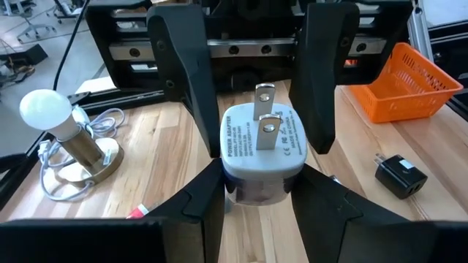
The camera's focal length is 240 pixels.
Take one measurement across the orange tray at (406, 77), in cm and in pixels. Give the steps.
Real size ≈ 12.6 cm
Edge pixels: (369, 119), (433, 62)
Size in the image = √((433 − 369)² + (119 − 62)²) = 86 px
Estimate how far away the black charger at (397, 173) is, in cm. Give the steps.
Real size ≈ 3.7 cm
Edge pixels: (387, 187), (407, 161)
Size in the image = √((407 − 387)² + (187 − 161)²) = 33 px
Distance from the camera = focal length × real size ÷ size in the image = 240 × 3.7 ÷ 33 = 26.9 cm
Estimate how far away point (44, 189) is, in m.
0.39
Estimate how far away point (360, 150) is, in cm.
33.7
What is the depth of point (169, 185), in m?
0.36
